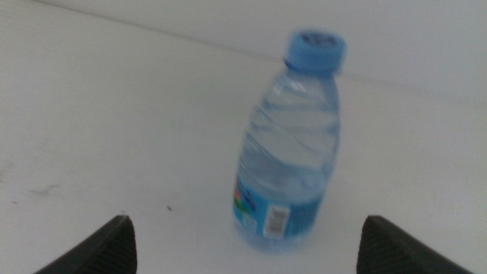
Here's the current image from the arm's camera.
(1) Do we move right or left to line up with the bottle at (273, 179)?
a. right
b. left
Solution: a
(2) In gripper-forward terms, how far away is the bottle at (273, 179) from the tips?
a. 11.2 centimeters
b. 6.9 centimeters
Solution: a
